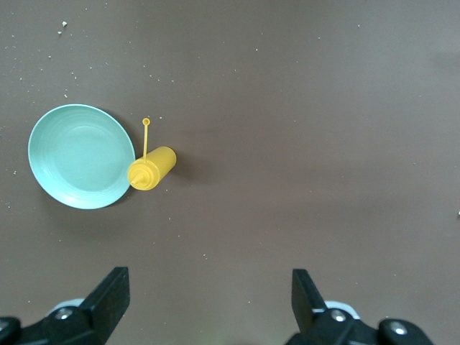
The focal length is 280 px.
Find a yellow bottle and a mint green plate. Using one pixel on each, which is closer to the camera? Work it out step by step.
Yellow bottle: pixel (147, 170), depth ≈ 39.4 cm
Mint green plate: pixel (80, 150), depth ≈ 53.3 cm
Compare the depths: 39.4 < 53.3
Answer: yellow bottle
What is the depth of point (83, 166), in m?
0.540
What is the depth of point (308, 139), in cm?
53.7
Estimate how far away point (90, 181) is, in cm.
54.6
